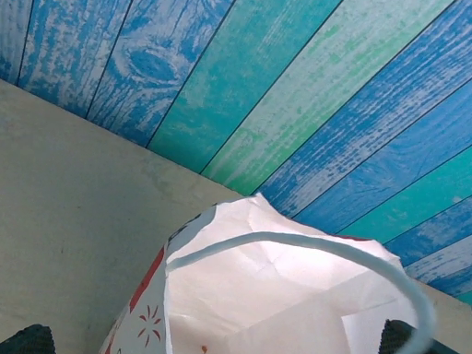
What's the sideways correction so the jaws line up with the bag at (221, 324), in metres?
0.006 meters right.
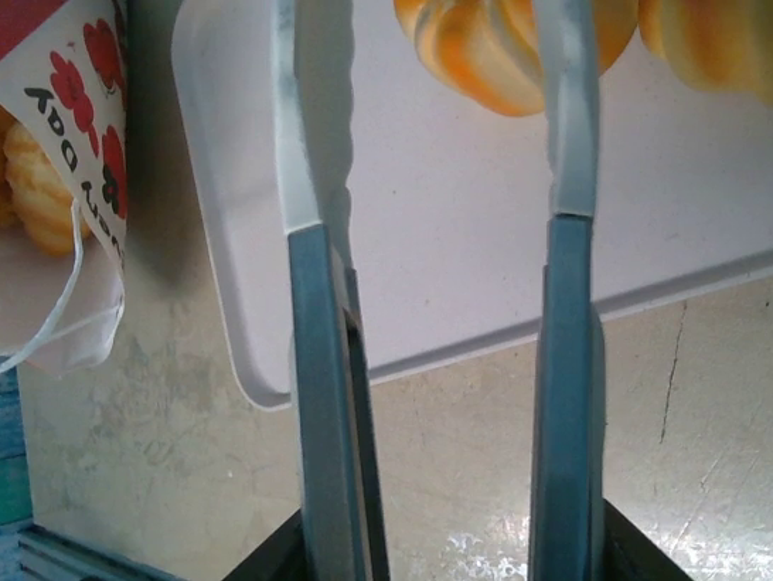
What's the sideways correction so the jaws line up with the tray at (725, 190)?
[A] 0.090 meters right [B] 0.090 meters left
A
